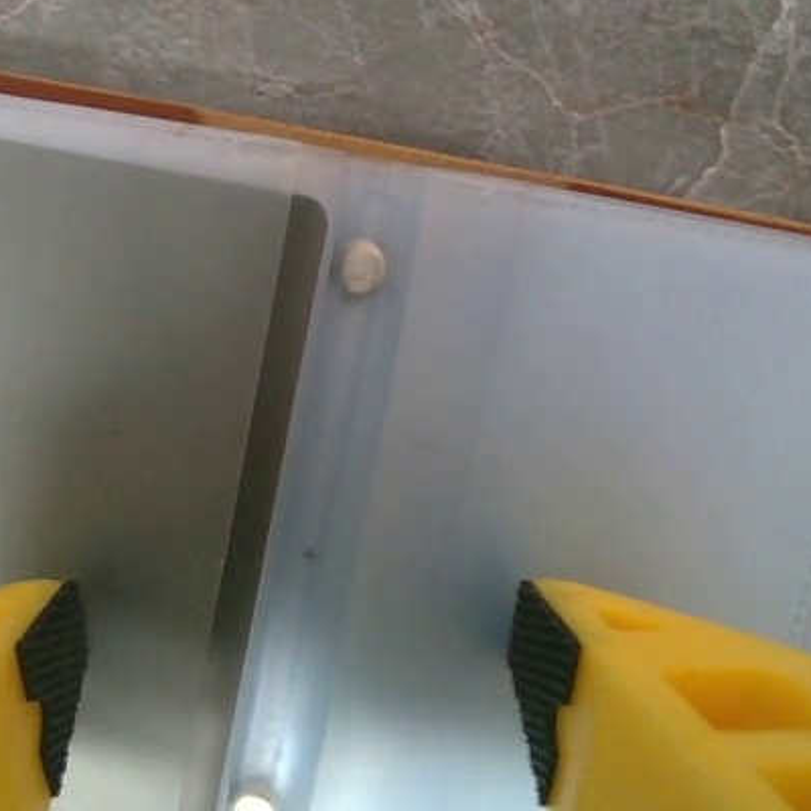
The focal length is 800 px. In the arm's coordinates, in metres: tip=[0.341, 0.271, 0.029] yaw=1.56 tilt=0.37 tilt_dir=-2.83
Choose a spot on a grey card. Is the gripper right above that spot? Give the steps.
Grey card: at (43, 386)
Spot straight below the gripper: (300, 604)
Error right in the image ≈ -0.031 m
Error up in the image ≈ 0.027 m
Image right, in the arm's axes = (cos(yaw), sin(yaw)) = (cos(1.56), sin(1.56)) = (0.011, 1.000)
Image up, in the arm's axes = (-sin(yaw), cos(yaw)) = (-1.000, 0.011)
Move = error right · image right + error up · image up = -0.031 · (0.011, 1.000) + 0.027 · (-1.000, 0.011) = (-0.027, -0.031) m
Goal = tip + move = (0.341, 0.271) + (-0.027, -0.031) = (0.314, 0.240) m
Distance to move = √((-0.027)² + (-0.031)²) = 0.041 m
Lined up (within 0.02 m)? 0.041 ≥ 0.02, so no
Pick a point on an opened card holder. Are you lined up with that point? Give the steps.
Opened card holder: at (611, 406)
Spot straight below the gripper: (300, 604)
Error right in the image ≈ 0.036 m
Error up in the image ≈ 0.025 m
Image right, in the arm's axes = (cos(yaw), sin(yaw)) = (cos(1.56), sin(1.56)) = (0.011, 1.000)
Image up, in the arm's axes = (-sin(yaw), cos(yaw)) = (-1.000, 0.011)
Move = error right · image right + error up · image up = 0.036 · (0.011, 1.000) + 0.025 · (-1.000, 0.011) = (-0.025, 0.036) m
Goal = tip + move = (0.341, 0.271) + (-0.025, 0.036) = (0.316, 0.307) m
Distance to move = √((-0.025)² + 0.036²) = 0.044 m
Lined up (within 0.02 m)? 0.044 ≥ 0.02, so no
